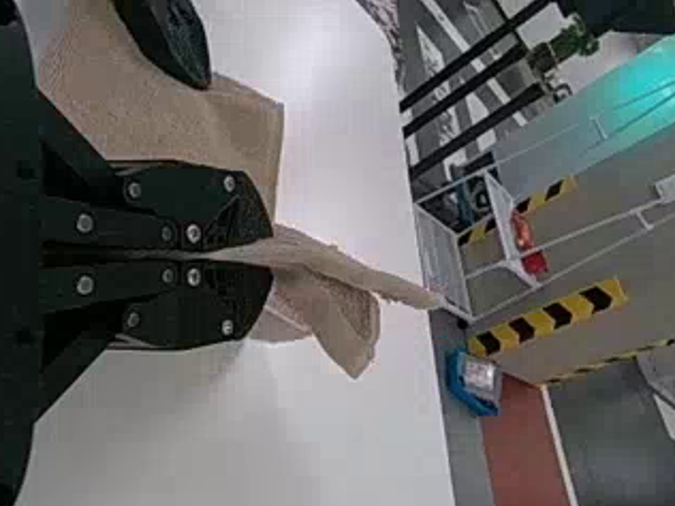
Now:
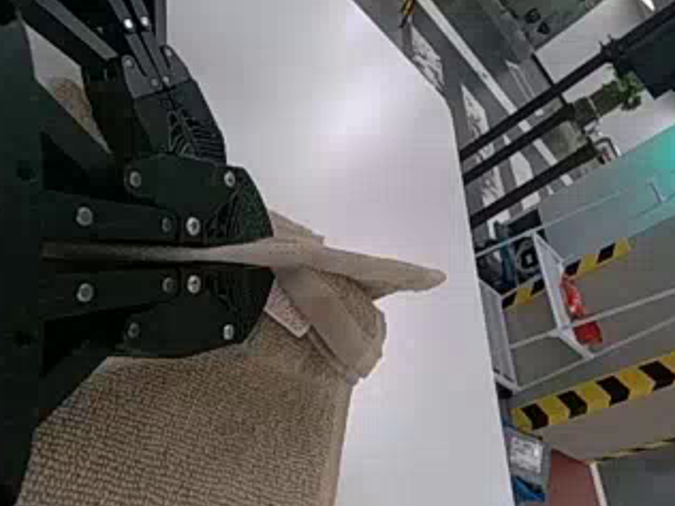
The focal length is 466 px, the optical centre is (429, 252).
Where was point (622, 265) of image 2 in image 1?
[568, 200]
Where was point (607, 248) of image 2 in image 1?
[555, 186]
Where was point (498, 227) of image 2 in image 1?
[454, 169]
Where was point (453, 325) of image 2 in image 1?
[385, 215]
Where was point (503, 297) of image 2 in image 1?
[459, 236]
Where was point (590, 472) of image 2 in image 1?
[541, 396]
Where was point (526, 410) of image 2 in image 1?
[481, 338]
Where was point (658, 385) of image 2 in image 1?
[597, 308]
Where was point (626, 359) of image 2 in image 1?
[568, 287]
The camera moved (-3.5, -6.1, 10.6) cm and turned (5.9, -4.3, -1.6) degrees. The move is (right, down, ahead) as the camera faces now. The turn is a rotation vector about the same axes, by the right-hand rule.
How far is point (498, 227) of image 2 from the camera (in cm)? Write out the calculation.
Match in image 1: (454, 169)
Lens distortion: small
With the camera's turn undone = (454, 169) rotated by (-5.9, 4.3, 1.6) degrees = (490, 219)
Parallax in x = 490 - 498 = -8 px, too small to triangulate
Depth by eye ~ 283.7 cm
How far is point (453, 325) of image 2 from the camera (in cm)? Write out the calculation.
Match in image 1: (385, 215)
Lens distortion: small
With the camera's turn undone = (385, 215) rotated by (-5.9, 4.3, 1.6) degrees = (421, 262)
Parallax in y = 262 - 325 = -63 px
Pixels from centre = 262 - 252 = 10 px
Depth = (focal length * move down - pixels from centre * move ahead) / parallax = (466 * (-6.1) - 10 * 10.6) / (-63) = (-2842.6 - 106) / (-63) = -2948.6 / (-63) = 46.8 cm
